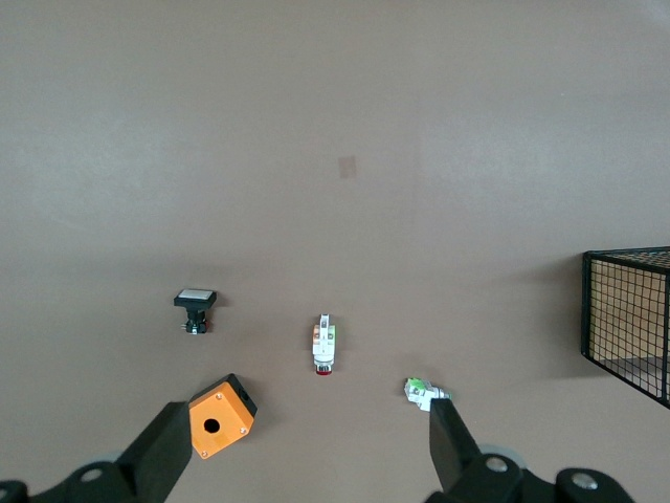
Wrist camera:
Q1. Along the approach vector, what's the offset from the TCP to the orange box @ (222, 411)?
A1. ~14.0 inches

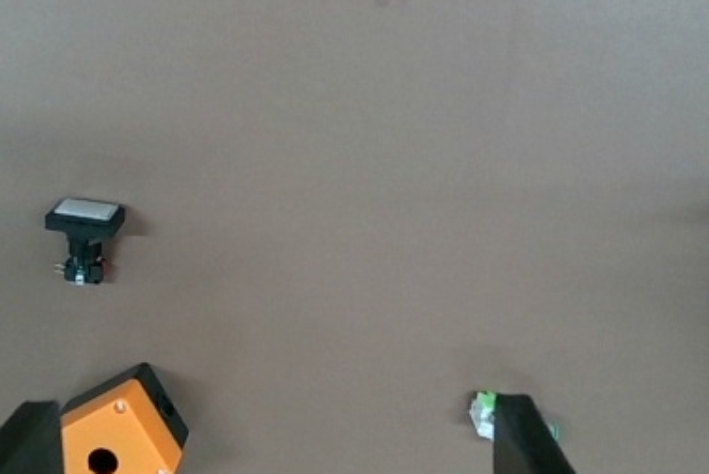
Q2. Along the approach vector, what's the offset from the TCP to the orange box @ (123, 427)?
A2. ~12.8 inches

